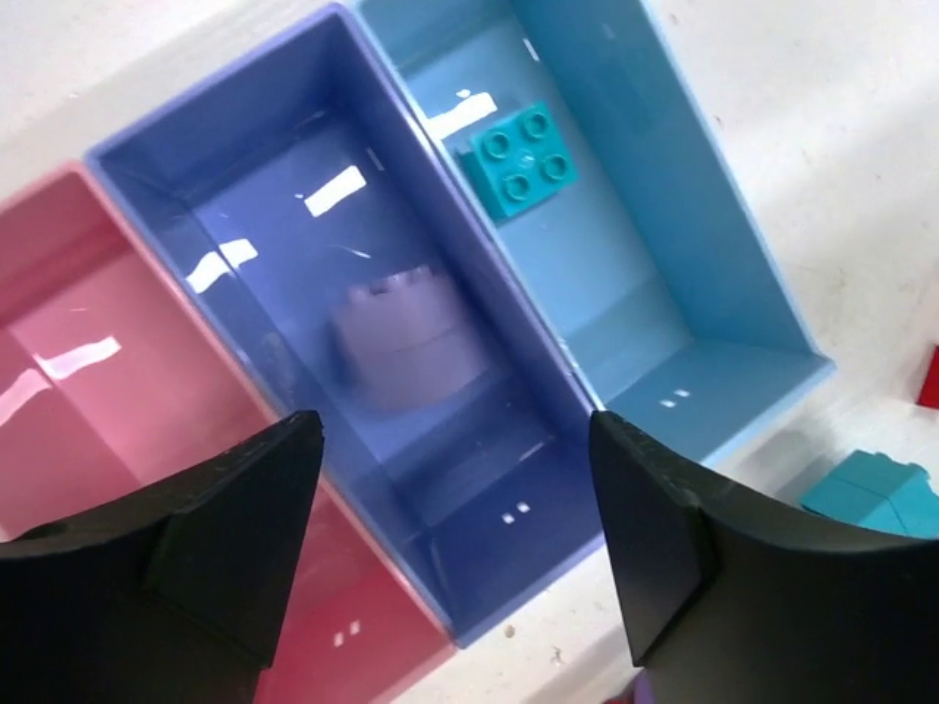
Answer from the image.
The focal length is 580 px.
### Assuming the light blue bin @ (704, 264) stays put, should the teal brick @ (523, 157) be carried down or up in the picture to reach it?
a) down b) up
a

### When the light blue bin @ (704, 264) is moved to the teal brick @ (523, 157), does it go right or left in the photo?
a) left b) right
a

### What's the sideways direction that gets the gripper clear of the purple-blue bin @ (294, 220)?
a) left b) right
b

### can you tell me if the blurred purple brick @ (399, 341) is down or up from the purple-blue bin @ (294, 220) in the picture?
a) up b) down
b

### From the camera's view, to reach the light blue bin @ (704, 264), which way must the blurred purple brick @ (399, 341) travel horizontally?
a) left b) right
b

